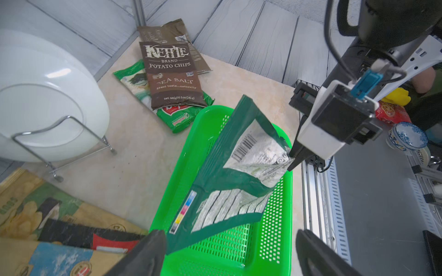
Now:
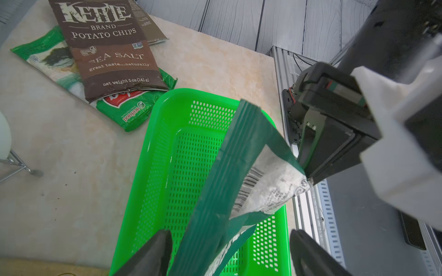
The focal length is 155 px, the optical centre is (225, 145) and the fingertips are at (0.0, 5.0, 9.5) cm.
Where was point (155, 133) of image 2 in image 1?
[194, 134]
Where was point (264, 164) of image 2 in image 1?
[257, 135]
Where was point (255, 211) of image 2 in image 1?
[253, 174]
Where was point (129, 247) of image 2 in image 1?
[163, 218]
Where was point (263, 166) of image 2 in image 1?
[256, 136]
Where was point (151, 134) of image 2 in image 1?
[192, 136]
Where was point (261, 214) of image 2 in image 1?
[259, 184]
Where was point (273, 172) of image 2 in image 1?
[262, 142]
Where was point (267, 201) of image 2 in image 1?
[257, 160]
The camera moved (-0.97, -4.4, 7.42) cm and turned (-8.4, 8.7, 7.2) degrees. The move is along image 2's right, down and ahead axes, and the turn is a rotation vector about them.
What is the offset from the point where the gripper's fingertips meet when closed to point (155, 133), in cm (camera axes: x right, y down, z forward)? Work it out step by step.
Same point in image 1: (194, 134)
Lens distortion: small
Without the rotation = (194, 134) rotated by (8.4, -8.7, -7.2) degrees = (165, 116)
Disparity in y = 116 - 133 = -17 px
Pixels from centre = 116 - 145 = -29 px
Depth = (focal length · move down - pixels from centre · move ahead) / disparity = (155 · (-4.4) - (-29) · 7.42) / (-17) = (-682 - (-215.18)) / (-17) = -466.82 / (-17) = 27.5 cm
Right of the camera ≈ -12.6 cm
Down from the camera ≈ -2.0 cm
From the fingertips = (right, down, depth) - fingertips = (-12.6, -2.0, 27.5) - (0.0, 5.0, 9.5) = (-12.6, -7.0, 18.0) cm
If I closed now, would that point be between the fingertips? no
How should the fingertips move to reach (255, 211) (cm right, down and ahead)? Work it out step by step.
Same point in image 1: (253, 174)
Lens distortion: small
Without the rotation = (253, 174) rotated by (8.4, -8.7, -7.2) degrees = (231, 149)
Disparity in y = 149 - 211 = -62 px
Pixels from centre = 149 - 145 = 4 px
Depth = (focal length · move down - pixels from centre · move ahead) / disparity = (155 · (-4.4) - 4 · 7.42) / (-62) = (-682 - 29.68) / (-62) = -711.68 / (-62) = 11.5 cm
Right of the camera ≈ 2.2 cm
Down from the camera ≈ 4.6 cm
From the fingertips = (right, down, depth) - fingertips = (2.2, 4.6, 11.5) - (0.0, 5.0, 9.5) = (2.2, -0.4, 2.0) cm
If I closed now, would that point be between the fingertips? no
